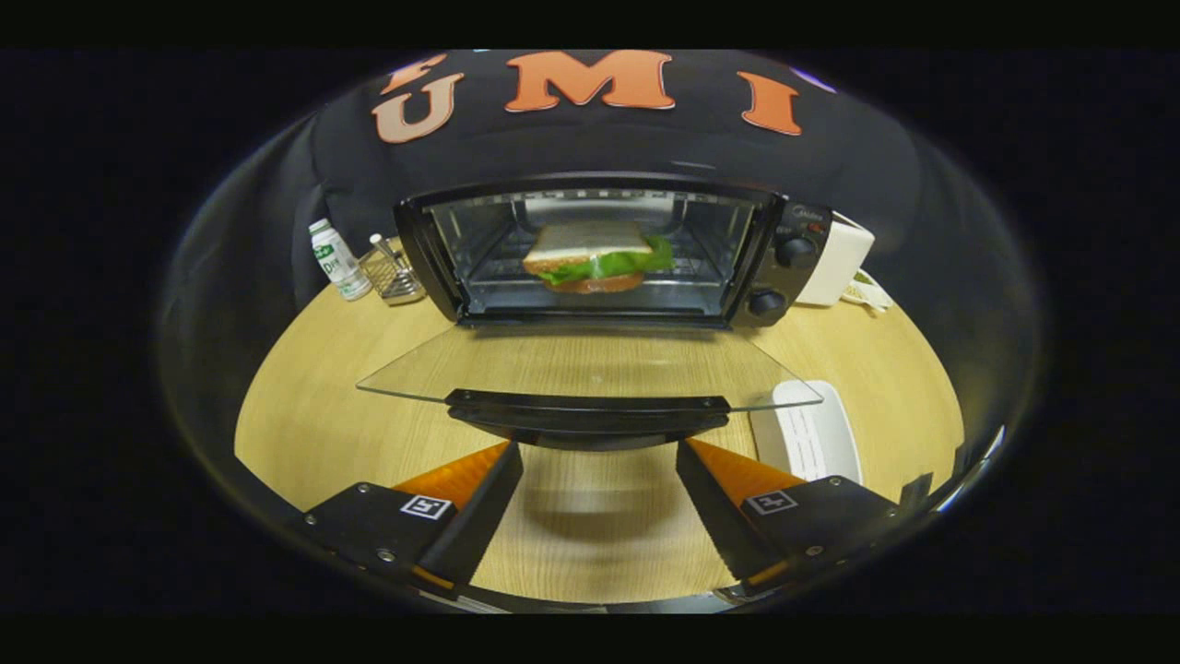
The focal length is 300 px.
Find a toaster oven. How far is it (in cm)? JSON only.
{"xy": [743, 233], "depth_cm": 22.0}
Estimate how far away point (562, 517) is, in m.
0.20
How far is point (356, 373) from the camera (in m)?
0.31
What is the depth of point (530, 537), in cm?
18.3
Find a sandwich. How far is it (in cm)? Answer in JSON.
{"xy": [592, 256], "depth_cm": 24.6}
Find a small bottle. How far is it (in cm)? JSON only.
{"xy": [346, 278], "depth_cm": 39.6}
